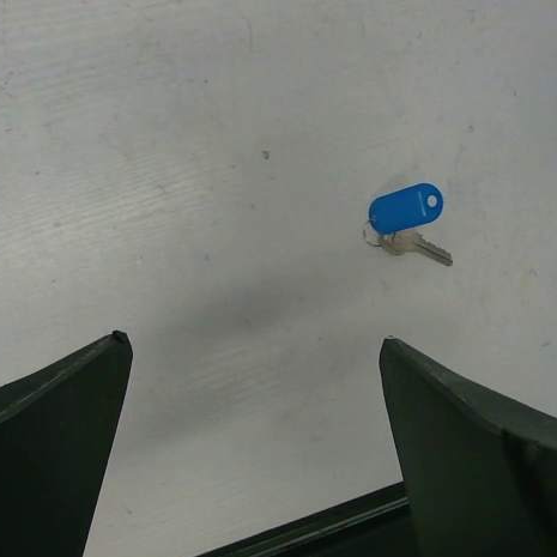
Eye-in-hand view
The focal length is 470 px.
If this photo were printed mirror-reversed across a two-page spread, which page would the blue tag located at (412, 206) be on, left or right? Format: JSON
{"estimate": "left"}
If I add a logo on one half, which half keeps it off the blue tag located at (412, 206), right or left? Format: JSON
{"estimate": "left"}
